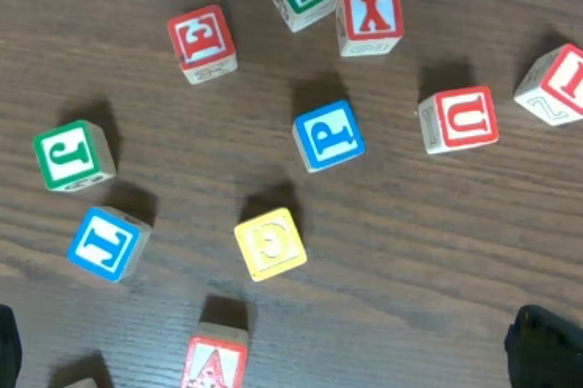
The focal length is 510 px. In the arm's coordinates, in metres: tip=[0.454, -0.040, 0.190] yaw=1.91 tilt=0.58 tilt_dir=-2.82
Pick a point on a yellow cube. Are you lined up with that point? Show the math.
Yellow cube: at (266, 233)
Spot straight below the gripper: (251, 260)
Offset right in the image ~ 0.008 m
Offset up in the image ~ 0.013 m
Image right, in the arm's axes = (cos(yaw), sin(yaw)) = (cos(1.91), sin(1.91)) = (-0.333, 0.943)
Image up, in the arm's axes = (-sin(yaw), cos(yaw)) = (-0.943, -0.333)
Move = offset right * image right + offset up * image up = 0.008 * (-0.333, 0.943) + 0.013 * (-0.943, -0.333) = (-0.015, 0.003) m
New position = tip + move = (0.454, -0.040) + (-0.015, 0.003) = (0.439, -0.037) m
Distance to move = sqrt((-0.015)**2 + 0.003**2) = 0.015 m
Lined up (within 0.02 m)? 0.015 < 0.02, so yes
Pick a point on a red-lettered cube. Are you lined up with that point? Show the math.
Red-lettered cube: at (197, 30)
Spot straight below the gripper: (251, 260)
Offset right in the image ~ -0.030 m
Offset up in the image ~ 0.121 m
Image right, in the arm's axes = (cos(yaw), sin(yaw)) = (cos(1.91), sin(1.91)) = (-0.333, 0.943)
Image up, in the arm's axes = (-sin(yaw), cos(yaw)) = (-0.943, -0.333)
Move = offset right * image right + offset up * image up = -0.030 * (-0.333, 0.943) + 0.121 * (-0.943, -0.333) = (-0.104, -0.069) m
New position = tip + move = (0.454, -0.040) + (-0.104, -0.069) = (0.350, -0.109) m
Distance to move = sqrt((-0.104)**2 + (-0.069)**2) = 0.125 m
Lined up (within 0.02 m)? 0.125 >= 0.02, so no
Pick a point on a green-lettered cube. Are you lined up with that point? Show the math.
Green-lettered cube: at (72, 146)
Spot straight below the gripper: (251, 260)
Offset right in the image ~ -0.094 m
Offset up in the image ~ 0.058 m
Image right, in the arm's axes = (cos(yaw), sin(yaw)) = (cos(1.91), sin(1.91)) = (-0.333, 0.943)
Image up, in the arm's axes = (-sin(yaw), cos(yaw)) = (-0.943, -0.333)
Move = offset right * image right + offset up * image up = -0.094 * (-0.333, 0.943) + 0.058 * (-0.943, -0.333) = (-0.023, -0.108) m
New position = tip + move = (0.454, -0.040) + (-0.023, -0.108) = (0.431, -0.148) m
Distance to move = sqrt((-0.023)**2 + (-0.108)**2) = 0.110 m
Lined up (within 0.02 m)? 0.110 >= 0.02, so no
